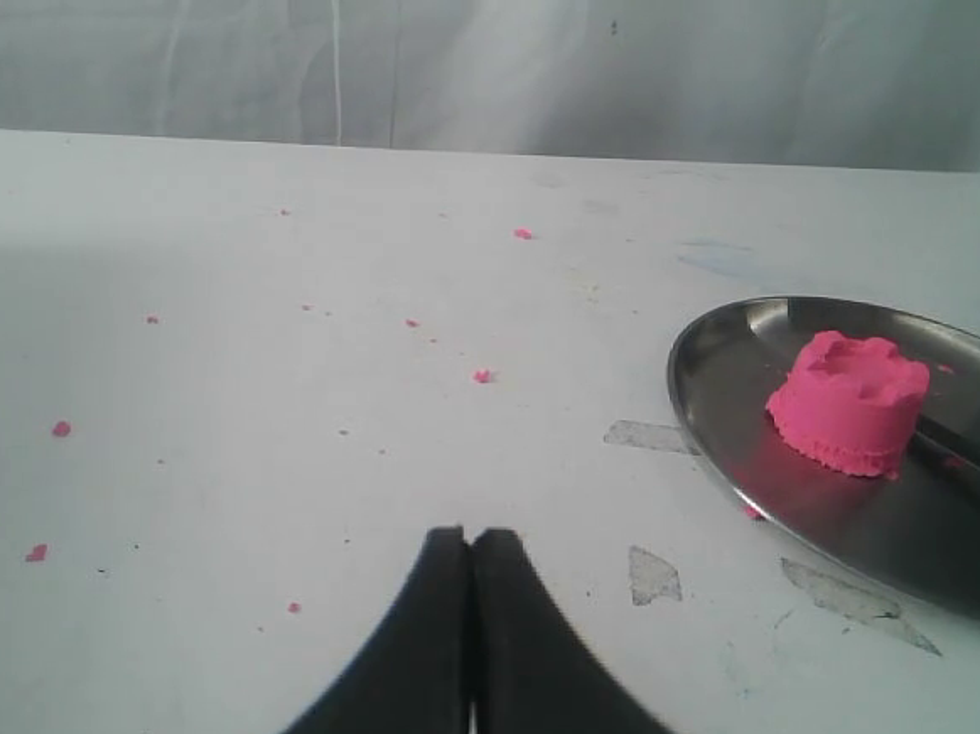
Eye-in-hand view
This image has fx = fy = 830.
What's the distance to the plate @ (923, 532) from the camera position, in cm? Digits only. 38.2
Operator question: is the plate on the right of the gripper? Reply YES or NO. YES
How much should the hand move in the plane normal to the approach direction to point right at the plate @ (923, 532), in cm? right 20.9; down 13.3
